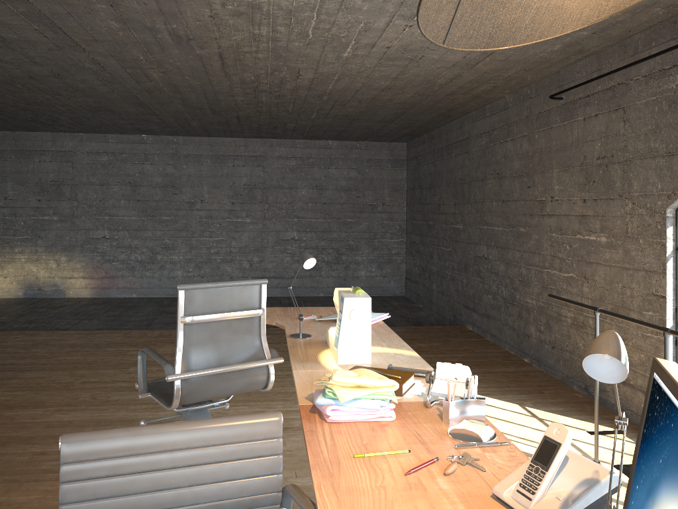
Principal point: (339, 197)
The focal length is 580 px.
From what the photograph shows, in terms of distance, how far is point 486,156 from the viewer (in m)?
6.33

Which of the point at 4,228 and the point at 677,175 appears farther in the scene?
the point at 4,228

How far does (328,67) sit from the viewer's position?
481cm

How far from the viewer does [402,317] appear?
8.04 meters

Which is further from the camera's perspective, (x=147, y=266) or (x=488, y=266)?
(x=147, y=266)

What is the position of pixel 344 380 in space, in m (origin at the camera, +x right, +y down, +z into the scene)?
(0.02, 0.53, 1.70)

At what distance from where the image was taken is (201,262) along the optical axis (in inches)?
373

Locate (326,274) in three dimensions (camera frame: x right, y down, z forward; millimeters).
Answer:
(-215, 1270, 9727)

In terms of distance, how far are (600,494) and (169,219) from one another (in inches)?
351

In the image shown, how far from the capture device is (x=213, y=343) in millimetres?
2640

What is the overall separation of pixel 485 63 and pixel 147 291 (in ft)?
22.4

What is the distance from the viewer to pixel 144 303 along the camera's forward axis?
876 centimetres

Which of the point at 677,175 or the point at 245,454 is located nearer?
the point at 245,454

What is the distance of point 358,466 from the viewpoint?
1388 mm

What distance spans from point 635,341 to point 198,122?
6014mm

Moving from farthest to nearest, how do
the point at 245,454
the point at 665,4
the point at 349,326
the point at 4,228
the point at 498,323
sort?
1. the point at 4,228
2. the point at 498,323
3. the point at 665,4
4. the point at 349,326
5. the point at 245,454

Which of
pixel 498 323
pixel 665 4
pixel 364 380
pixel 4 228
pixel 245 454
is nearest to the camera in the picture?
pixel 245 454

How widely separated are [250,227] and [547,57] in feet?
20.3

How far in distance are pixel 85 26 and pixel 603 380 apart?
149 inches

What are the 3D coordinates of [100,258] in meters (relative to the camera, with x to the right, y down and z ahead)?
(-3.79, 0.96, 9.27)

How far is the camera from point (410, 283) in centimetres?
950

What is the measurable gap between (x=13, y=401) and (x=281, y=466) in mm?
3477

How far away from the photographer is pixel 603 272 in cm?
413
